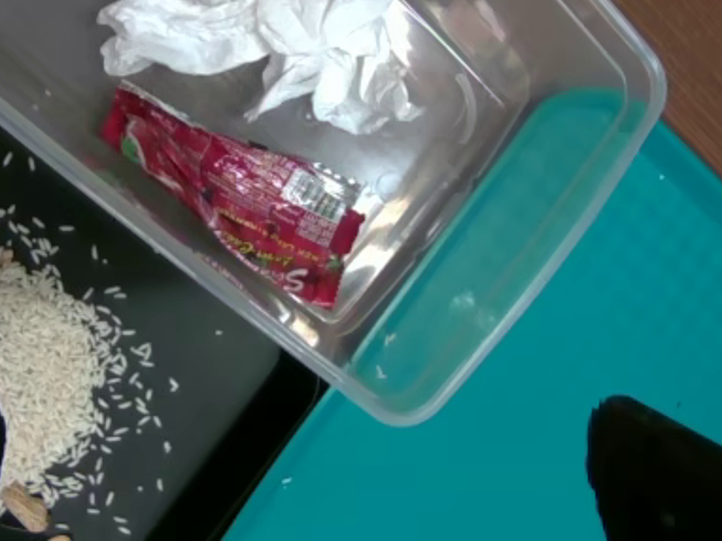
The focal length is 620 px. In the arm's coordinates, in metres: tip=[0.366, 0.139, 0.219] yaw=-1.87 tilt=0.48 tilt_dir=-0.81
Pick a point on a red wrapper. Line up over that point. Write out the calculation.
Red wrapper: pixel (273, 203)
Spot straight below the gripper: (208, 280)
Error right in the picture ≈ 0.040 m
Error up in the picture ≈ 0.024 m
Picture right, in the arm's axes = (cos(yaw), sin(yaw)) = (cos(-1.87), sin(-1.87)) = (-0.295, -0.956)
Picture up, in the arm's axes = (-sin(yaw), cos(yaw)) = (0.956, -0.295)
Move = error right × picture right + error up × picture up = 0.040 × (-0.295, -0.956) + 0.024 × (0.956, -0.295) = (0.011, -0.045) m
Target = tip + move = (0.366, 0.139) + (0.011, -0.045) = (0.377, 0.094) m
Length of the move = √(0.011² + (-0.045)²) = 0.046 m
Lined up to begin with (within 0.02 m)? 0.046 ≥ 0.02, so no
